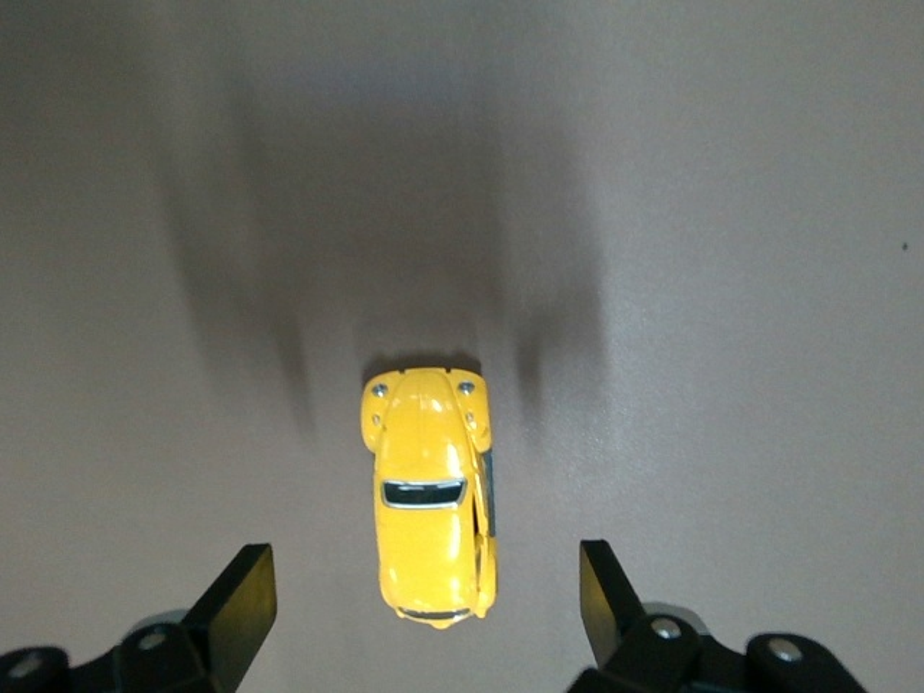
Ignore everything else; how wide is the car at (x=429, y=493)?
1: 7.6 cm
2: 4.0 cm
2: 4.0 cm
